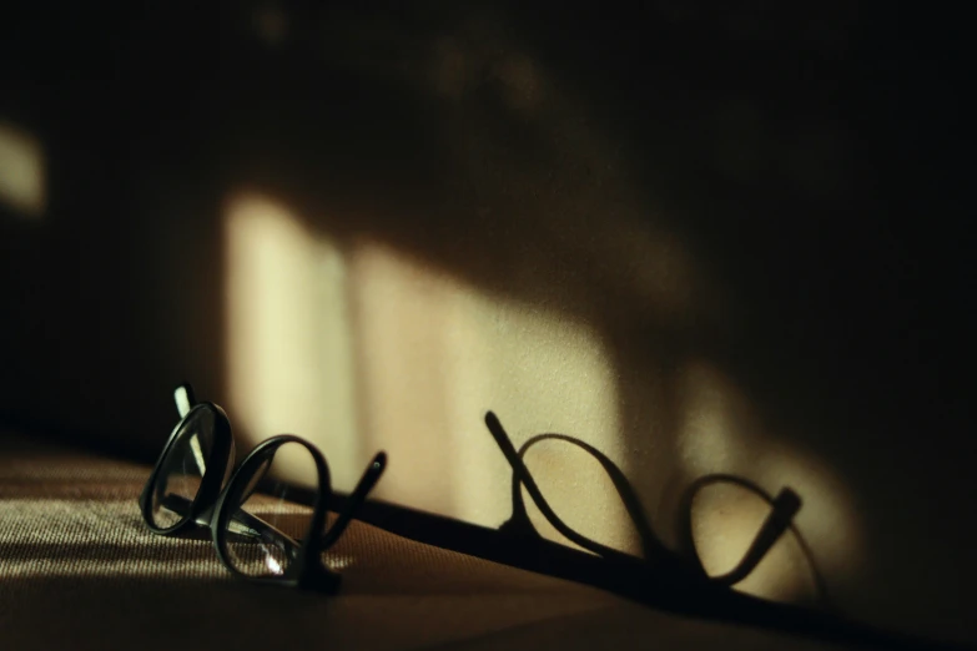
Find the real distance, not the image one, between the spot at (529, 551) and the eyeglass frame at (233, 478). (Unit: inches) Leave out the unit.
7.4
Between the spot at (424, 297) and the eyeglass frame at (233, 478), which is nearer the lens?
eyeglass frame at (233, 478)
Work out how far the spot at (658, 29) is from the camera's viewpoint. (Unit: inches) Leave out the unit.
30.1
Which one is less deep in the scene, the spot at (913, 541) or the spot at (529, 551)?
spot at (913, 541)
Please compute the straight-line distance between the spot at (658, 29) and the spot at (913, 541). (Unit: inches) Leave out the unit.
12.2
